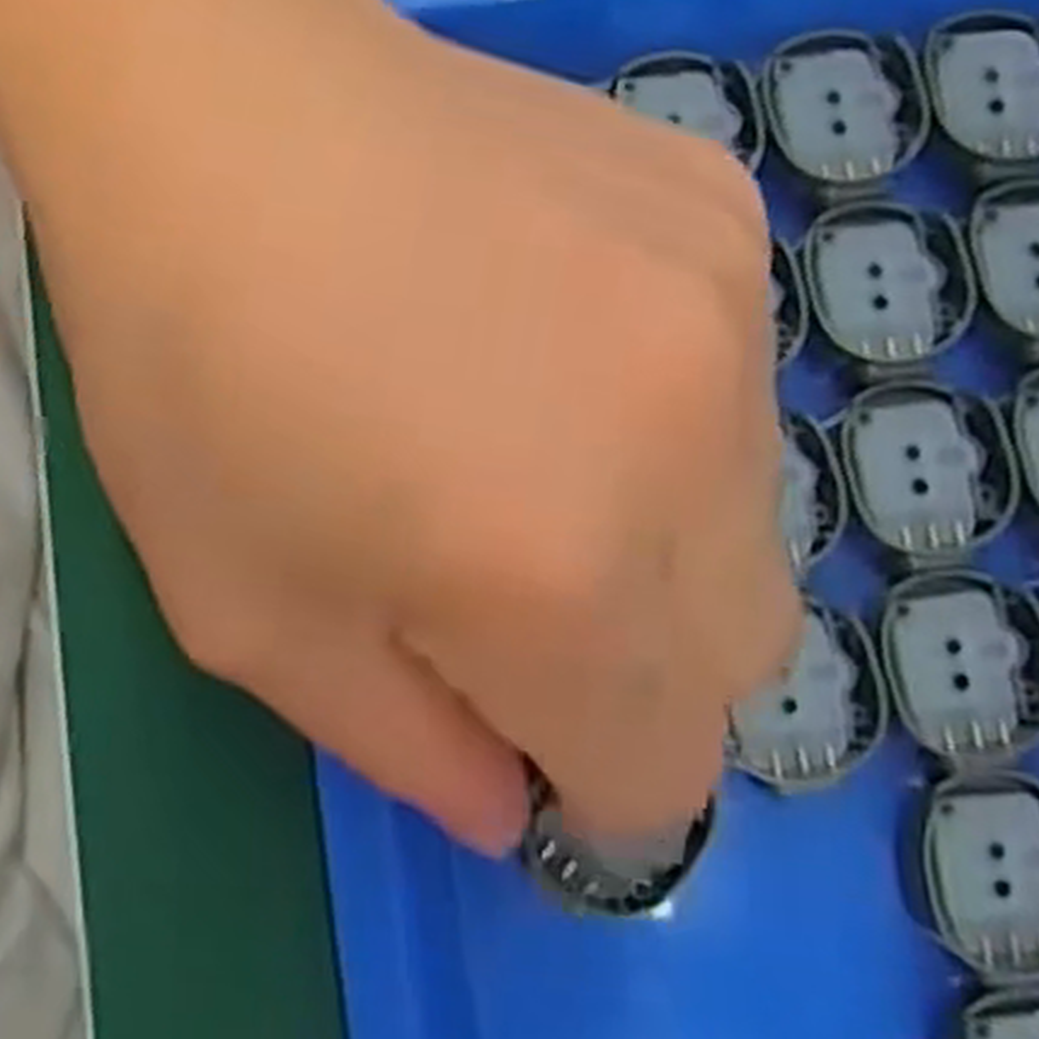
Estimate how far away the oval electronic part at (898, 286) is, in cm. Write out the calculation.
Opposite edges: (805, 284), (972, 285)
Actual span ≈ 2.7 cm
Span in pixels = √((972 − 805)² + (285 − 284)²) = 167 px
Focal length ≈ 1440 px
Depth = focal length × actual span ÷ span in pixels = 1440 × 2.7 ÷ 167 = 23.3 cm
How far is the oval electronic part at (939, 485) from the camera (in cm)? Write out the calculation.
Opposite edges: (844, 473), (1015, 473)
Actual span ≈ 2.6 cm
Span in pixels = 1015 − 844 = 171 px
Depth = focal length × actual span ÷ span in pixels = 1440 × 2.6 ÷ 171 = 21.9 cm
